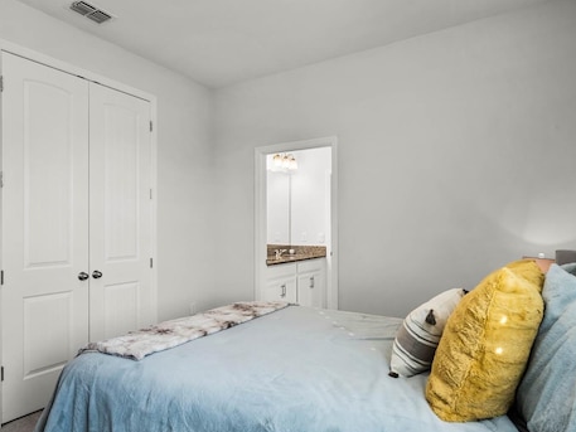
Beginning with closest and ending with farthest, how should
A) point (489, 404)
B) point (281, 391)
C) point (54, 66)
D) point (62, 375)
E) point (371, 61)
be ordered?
point (489, 404) → point (281, 391) → point (62, 375) → point (54, 66) → point (371, 61)

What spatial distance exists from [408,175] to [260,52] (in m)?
1.60

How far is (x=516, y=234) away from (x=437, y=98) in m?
1.14

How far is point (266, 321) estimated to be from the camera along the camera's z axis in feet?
7.76

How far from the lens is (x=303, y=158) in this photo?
5805 millimetres

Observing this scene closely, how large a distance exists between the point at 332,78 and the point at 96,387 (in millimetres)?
3018

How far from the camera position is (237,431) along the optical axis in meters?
1.27

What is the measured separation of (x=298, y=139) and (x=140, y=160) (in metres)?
1.42

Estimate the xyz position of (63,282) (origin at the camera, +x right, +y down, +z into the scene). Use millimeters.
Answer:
(-1600, 476, 2793)

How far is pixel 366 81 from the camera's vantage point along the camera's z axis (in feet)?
11.4

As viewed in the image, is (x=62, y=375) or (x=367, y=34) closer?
(x=62, y=375)

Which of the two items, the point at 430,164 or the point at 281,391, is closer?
the point at 281,391

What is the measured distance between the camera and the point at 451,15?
9.73ft

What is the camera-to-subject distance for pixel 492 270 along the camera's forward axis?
296cm

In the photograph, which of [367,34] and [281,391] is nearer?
[281,391]

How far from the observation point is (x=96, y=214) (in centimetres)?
304

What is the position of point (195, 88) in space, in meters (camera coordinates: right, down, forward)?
(-0.93, -1.28, 4.08)

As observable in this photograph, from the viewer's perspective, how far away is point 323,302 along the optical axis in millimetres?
5253

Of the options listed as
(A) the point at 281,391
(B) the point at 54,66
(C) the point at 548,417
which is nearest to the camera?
(C) the point at 548,417

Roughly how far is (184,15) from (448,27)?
193cm

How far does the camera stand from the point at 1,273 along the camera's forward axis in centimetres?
244

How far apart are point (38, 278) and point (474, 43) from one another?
3493mm

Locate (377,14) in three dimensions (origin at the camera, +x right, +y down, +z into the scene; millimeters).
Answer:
(617, -1404, 2908)
